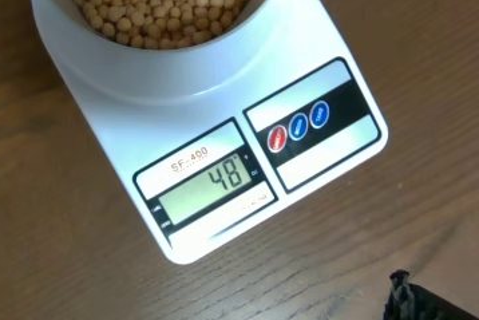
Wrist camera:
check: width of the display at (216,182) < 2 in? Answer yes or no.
Yes
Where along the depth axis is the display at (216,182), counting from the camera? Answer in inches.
9.8 in
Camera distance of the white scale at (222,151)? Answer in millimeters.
249 mm
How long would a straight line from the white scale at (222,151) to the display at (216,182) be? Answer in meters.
0.018 m
